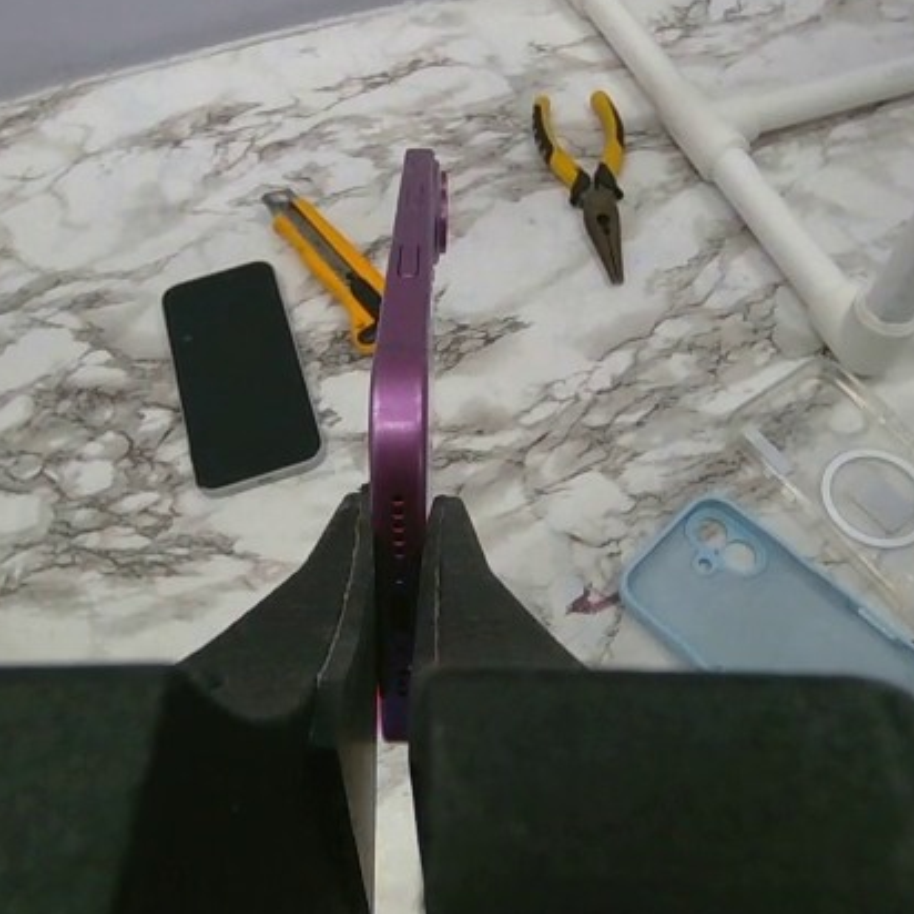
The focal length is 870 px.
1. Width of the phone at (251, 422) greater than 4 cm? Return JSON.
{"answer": true}
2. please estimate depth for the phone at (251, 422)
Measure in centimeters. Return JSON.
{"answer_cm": 47}
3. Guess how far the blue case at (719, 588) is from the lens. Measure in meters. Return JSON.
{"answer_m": 0.42}
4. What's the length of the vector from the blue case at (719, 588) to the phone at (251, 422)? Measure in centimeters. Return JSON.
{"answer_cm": 26}
